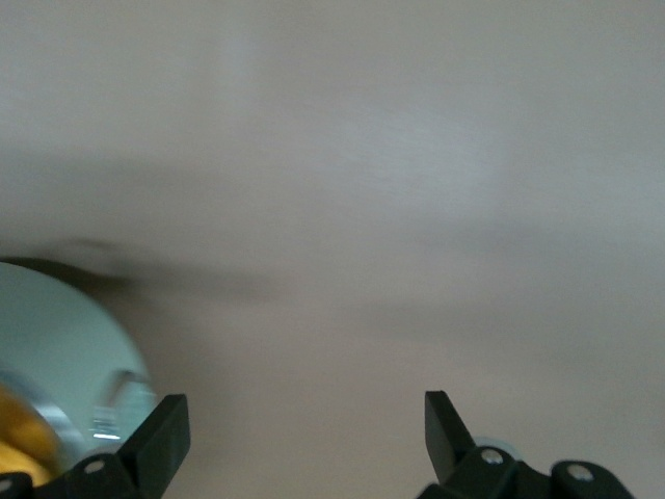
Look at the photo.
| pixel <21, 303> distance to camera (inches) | 10.0 |
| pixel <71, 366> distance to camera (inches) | 9.7 |
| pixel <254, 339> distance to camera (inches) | 14.7 |
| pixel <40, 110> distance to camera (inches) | 12.0 |
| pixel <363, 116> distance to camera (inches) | 13.7 |
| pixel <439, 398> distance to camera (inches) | 5.5 |
